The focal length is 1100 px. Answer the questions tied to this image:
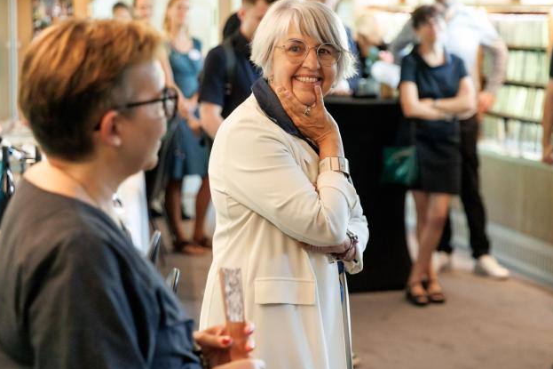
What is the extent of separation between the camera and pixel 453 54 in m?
6.24

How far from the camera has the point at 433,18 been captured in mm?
6072

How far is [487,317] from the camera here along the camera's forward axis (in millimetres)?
6112

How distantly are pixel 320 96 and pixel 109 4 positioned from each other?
1137cm

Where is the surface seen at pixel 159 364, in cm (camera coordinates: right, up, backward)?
(-16, -25, -154)

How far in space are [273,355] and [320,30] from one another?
2.65 ft

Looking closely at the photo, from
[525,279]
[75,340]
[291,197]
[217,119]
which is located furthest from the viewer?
[525,279]

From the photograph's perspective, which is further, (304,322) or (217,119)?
(217,119)

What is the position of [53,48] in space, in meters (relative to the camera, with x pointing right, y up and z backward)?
(-0.30, 0.18, -1.45)

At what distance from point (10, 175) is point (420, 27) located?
289 cm

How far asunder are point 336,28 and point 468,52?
14.3 ft

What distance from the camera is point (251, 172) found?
253cm

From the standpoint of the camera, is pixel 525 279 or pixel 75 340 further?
pixel 525 279

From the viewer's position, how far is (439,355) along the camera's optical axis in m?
5.43

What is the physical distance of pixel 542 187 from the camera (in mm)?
6928

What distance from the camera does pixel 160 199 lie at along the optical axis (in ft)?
29.6

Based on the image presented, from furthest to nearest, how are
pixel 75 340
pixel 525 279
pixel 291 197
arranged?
1. pixel 525 279
2. pixel 291 197
3. pixel 75 340

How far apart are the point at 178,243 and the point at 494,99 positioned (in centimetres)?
239

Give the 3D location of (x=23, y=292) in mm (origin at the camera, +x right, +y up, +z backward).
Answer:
(-329, -141, -1429)

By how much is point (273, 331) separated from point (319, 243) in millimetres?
228

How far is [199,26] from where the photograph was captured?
500 inches

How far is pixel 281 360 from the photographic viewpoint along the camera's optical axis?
2520 mm
